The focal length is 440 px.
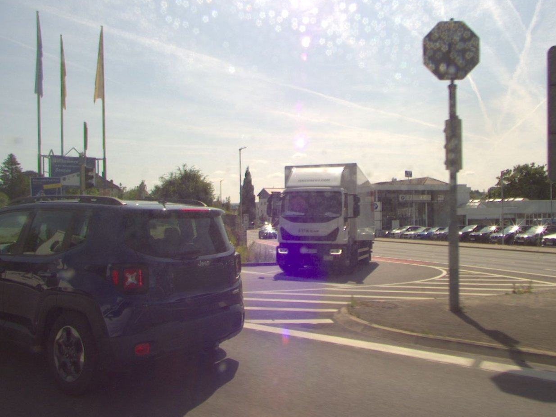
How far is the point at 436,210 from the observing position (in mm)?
67879

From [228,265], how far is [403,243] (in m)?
39.7

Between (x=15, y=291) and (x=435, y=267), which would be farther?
(x=435, y=267)

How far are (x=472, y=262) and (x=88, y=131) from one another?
57.0 feet

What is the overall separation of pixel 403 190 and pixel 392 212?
16169 millimetres

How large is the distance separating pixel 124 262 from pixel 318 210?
1153cm

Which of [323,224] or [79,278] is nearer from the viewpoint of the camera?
[79,278]

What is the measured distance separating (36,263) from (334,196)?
11422mm

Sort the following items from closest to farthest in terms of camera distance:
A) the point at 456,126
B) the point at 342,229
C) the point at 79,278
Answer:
the point at 79,278
the point at 456,126
the point at 342,229

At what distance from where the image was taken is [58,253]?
4.27 meters

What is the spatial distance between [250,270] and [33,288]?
1946 mm

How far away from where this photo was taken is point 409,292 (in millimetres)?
10414

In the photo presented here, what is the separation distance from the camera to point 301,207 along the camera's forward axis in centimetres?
1487

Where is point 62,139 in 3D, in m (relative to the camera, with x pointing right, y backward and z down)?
(-12.81, -26.62, -3.96)

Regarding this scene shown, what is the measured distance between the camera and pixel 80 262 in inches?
146

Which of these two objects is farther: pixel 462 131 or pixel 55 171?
pixel 55 171

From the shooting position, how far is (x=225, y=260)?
3758 mm

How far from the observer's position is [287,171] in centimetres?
1556

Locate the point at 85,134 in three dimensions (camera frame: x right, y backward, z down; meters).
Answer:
(-6.84, -15.85, -2.53)

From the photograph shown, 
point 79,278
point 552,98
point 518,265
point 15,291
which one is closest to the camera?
point 79,278

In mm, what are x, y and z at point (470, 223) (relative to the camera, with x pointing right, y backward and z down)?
(33434, -76046, 2535)

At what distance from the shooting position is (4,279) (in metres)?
4.30

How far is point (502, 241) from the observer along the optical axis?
34747mm
